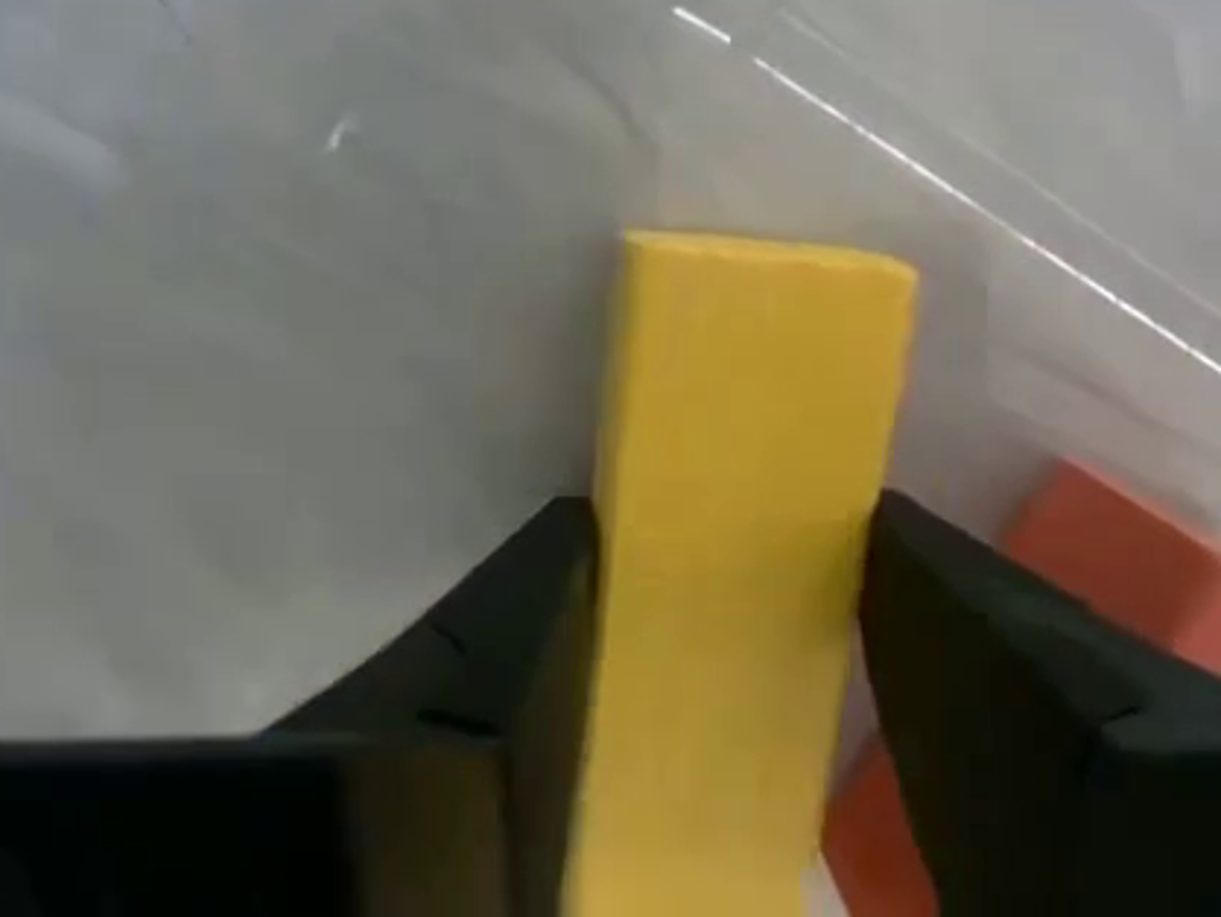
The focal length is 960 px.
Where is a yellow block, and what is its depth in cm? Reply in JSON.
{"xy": [760, 322], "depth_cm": 9.1}
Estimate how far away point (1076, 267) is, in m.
0.11
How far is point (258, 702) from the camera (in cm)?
10.9
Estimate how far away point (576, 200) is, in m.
0.10
